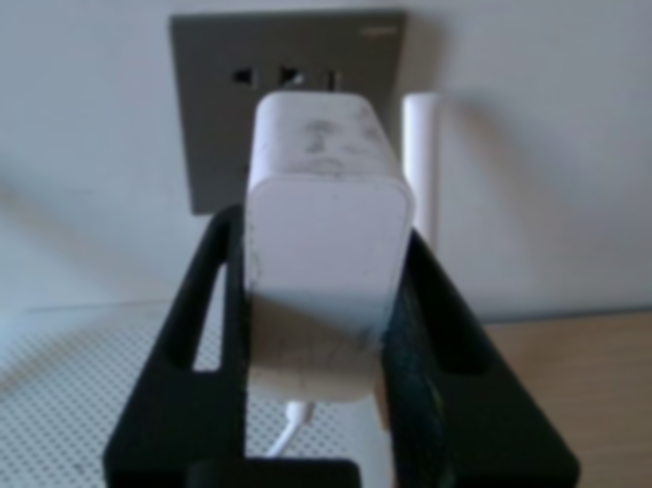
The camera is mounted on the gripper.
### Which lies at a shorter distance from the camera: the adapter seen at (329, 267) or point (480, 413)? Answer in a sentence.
Point (480, 413) is closest.

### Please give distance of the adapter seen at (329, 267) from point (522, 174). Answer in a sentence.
I'd say 20.9 centimetres.

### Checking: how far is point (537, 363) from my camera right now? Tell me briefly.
About 32.8 centimetres.

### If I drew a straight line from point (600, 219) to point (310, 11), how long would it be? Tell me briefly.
About 21.5 centimetres, straight-line.

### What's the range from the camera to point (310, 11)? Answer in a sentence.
Point (310, 11) sits about 18.9 centimetres away.

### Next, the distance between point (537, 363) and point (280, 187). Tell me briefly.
About 28.8 centimetres.

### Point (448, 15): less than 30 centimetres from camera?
Yes

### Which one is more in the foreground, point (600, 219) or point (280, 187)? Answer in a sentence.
Point (280, 187) is nearer the lens.

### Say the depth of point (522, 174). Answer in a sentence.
I'd estimate 27.6 centimetres.

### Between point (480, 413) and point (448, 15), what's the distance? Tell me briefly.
About 17.5 centimetres apart.

